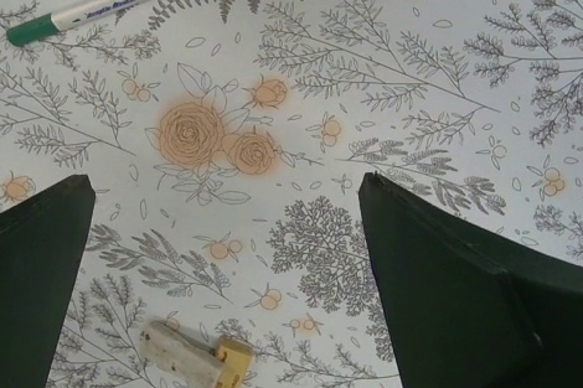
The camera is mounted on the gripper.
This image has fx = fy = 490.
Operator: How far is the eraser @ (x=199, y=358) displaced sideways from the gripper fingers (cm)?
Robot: Left by 1.8 cm.
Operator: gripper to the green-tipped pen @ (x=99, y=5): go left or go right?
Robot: Left.
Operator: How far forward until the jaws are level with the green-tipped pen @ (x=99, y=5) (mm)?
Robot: 159 mm.
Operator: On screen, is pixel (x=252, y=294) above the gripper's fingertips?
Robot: No.
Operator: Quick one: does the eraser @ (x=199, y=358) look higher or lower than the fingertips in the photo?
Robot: Lower.
